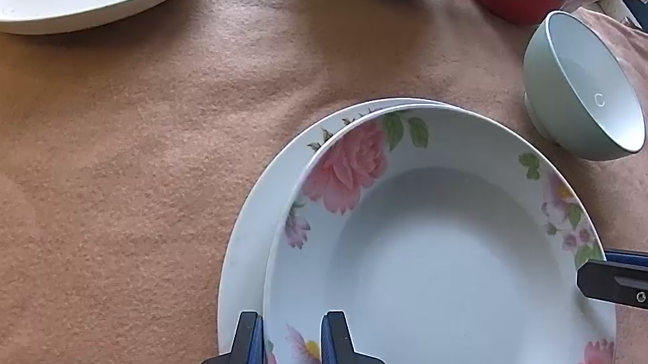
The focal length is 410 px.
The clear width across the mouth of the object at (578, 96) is 10 cm.
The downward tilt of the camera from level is 58 deg.
